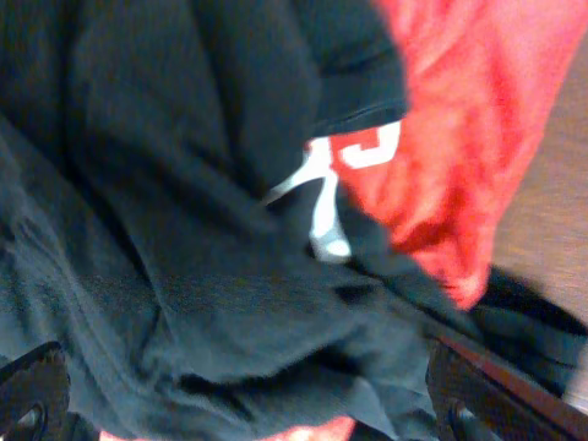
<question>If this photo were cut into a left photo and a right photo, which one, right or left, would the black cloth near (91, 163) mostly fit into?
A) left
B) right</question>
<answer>A</answer>
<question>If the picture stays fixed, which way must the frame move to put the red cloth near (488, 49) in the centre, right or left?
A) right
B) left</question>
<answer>A</answer>
